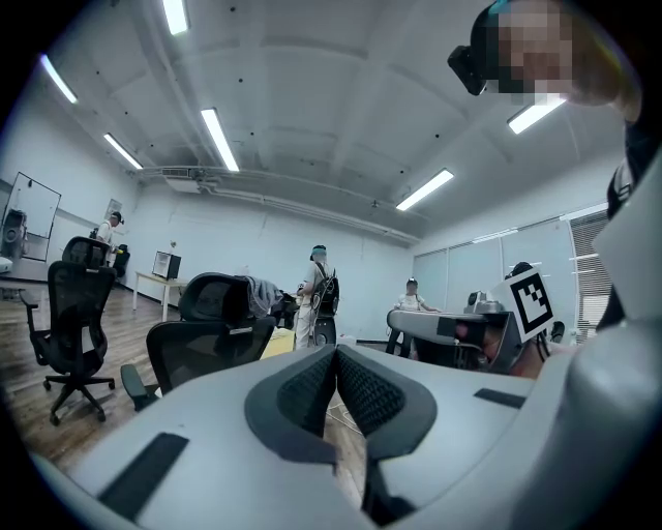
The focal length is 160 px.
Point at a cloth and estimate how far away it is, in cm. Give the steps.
Position in the image: (265, 295)
Edge pixels: (262, 279), (268, 313)
Size in the image = sqrt((268 - 262)^2 + (313 - 279)^2) = 35 px
True size: about 10.8 cm
Depth = focal length * true size / size in the image = 160 * 10.8 / 35 = 49.4 cm
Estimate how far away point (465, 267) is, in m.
2.42
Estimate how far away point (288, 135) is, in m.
2.34
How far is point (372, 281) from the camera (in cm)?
385.3
